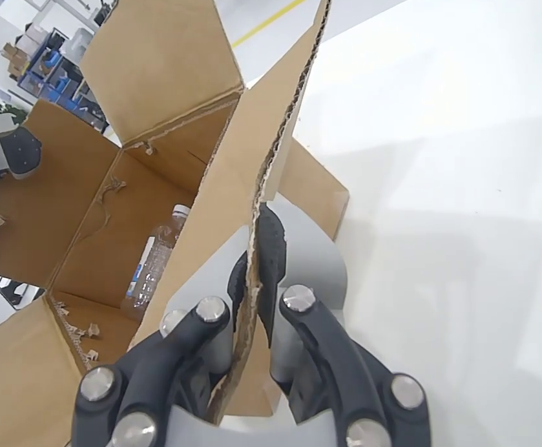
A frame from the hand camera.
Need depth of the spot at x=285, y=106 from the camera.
14.9 centimeters or so.
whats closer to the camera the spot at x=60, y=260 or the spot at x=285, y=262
The spot at x=285, y=262 is in front.
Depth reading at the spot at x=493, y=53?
Approximately 28.2 centimeters.
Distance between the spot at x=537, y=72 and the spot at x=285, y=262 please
Straight line: 30.0 centimeters.
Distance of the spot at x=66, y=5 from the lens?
I'd say 434.9 centimeters.
